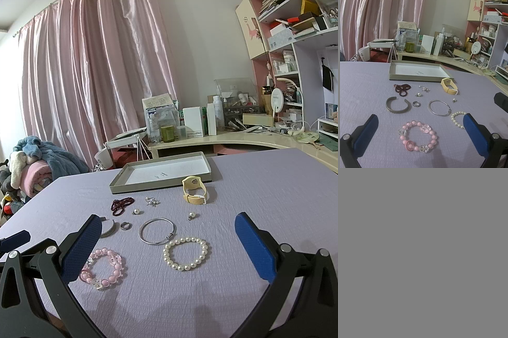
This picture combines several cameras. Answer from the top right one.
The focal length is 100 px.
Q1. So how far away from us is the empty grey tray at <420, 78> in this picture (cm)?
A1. 42.8 cm.

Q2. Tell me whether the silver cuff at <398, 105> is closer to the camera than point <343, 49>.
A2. Yes.

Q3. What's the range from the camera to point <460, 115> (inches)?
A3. 11.6 in.

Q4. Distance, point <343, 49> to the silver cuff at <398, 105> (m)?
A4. 1.201 m.

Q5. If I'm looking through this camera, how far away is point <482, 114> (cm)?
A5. 31.4 cm.

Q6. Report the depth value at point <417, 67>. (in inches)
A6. 23.0 in.

